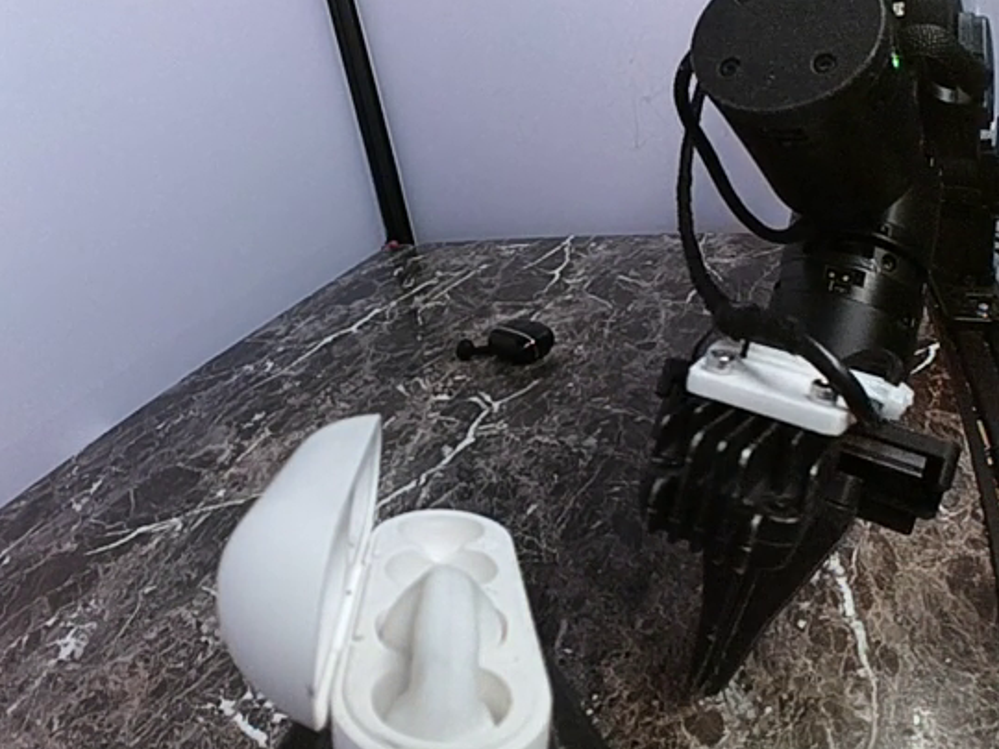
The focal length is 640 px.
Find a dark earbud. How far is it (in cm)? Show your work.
Location: (509, 344)
Edge pixels: (459, 342), (554, 342)
Span in pixels = 554 − 459 = 95 px
Physical span ≈ 8.2 cm
Distance = focal length × physical span / span in pixels = 640 × 8.2 / 95 = 55.2 cm
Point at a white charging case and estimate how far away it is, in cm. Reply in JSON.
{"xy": [437, 664], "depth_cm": 6.0}
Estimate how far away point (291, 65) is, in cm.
81.4
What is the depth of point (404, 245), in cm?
101.7
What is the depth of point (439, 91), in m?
0.88
